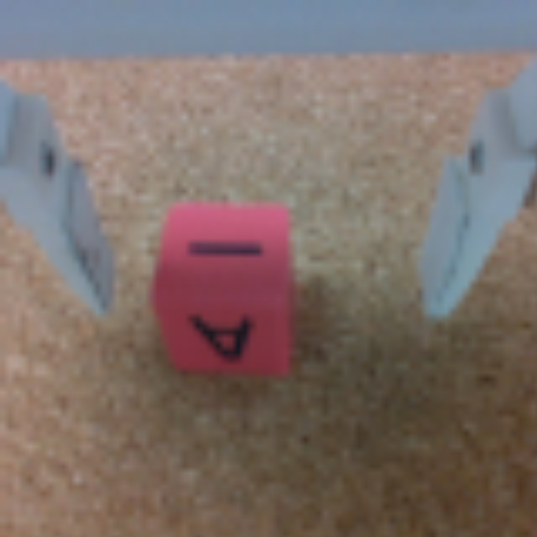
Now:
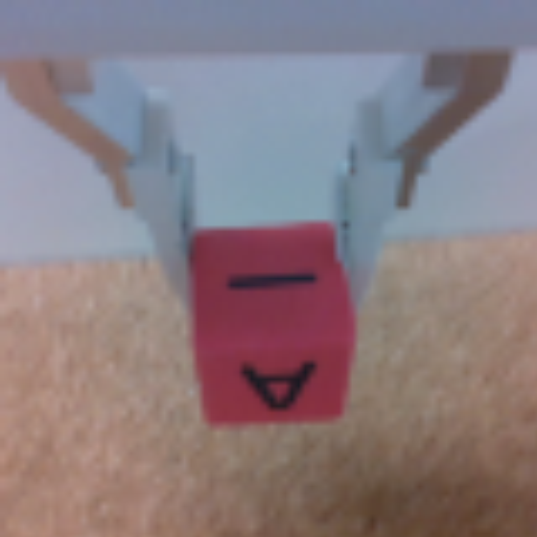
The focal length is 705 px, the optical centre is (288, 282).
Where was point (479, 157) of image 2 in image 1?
out of view
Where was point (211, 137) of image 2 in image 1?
out of view
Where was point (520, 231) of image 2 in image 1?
out of view
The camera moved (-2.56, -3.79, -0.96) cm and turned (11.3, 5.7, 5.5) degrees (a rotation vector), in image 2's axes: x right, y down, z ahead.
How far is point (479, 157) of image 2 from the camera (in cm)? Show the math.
In image 1: out of view, so can't triangulate
Depth by eye ≈ 32.6 cm
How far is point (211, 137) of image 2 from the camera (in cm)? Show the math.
In image 1: out of view, so can't triangulate
Depth by eye ≈ 32.4 cm
